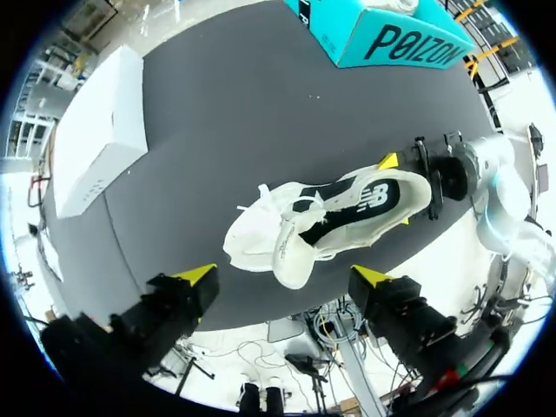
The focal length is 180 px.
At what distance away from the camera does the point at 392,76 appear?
0.263m

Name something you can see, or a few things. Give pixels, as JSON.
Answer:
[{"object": "shoe", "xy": [321, 218]}]

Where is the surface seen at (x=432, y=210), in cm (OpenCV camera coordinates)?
(25.2, 1.0, 23.0)

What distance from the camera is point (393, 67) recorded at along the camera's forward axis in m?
0.260

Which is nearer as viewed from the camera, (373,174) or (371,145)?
(373,174)

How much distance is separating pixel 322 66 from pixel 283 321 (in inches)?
45.85

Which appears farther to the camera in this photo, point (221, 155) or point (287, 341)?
point (287, 341)

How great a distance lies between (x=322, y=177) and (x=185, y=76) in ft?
1.104

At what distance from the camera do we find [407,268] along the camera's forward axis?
3.568 ft

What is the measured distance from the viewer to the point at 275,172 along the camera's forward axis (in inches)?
11.10

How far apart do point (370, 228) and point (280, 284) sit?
0.179 m

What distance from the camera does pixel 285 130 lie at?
27.6 cm

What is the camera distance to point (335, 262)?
0.968 feet

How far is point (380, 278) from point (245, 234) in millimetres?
188

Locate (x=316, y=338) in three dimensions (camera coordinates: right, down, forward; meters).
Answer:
(0.206, 0.787, 0.854)

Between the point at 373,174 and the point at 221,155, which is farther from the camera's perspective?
the point at 221,155

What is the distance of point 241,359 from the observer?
116.3 cm

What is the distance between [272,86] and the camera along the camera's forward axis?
0.268m
